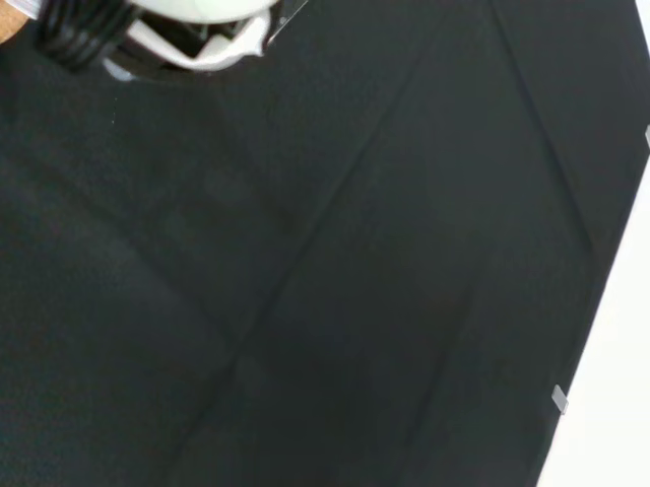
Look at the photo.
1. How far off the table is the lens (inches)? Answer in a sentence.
It's 12.5 inches up.
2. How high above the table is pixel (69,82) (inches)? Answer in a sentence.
Its height is 0.0 inches.
